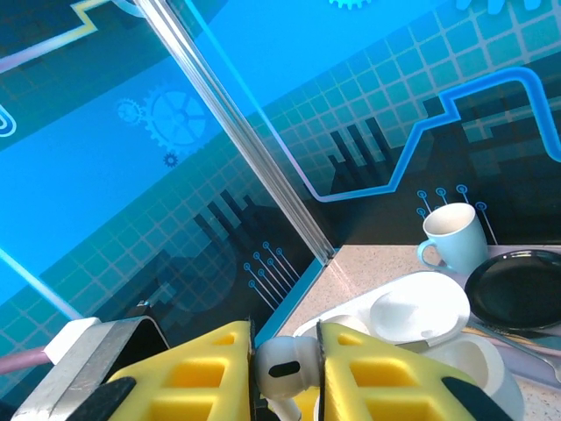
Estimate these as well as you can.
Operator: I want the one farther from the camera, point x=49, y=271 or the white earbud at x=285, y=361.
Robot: Point x=49, y=271, by depth.
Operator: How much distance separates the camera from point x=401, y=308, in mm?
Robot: About 111 mm from the camera.
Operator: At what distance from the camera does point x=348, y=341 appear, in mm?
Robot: Maybe 79 mm.
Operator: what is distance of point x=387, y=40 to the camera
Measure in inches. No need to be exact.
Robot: 20 in from the camera.
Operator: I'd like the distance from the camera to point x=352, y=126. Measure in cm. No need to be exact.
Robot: It's roughly 64 cm from the lens.
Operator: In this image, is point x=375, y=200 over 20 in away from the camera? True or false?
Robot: True.
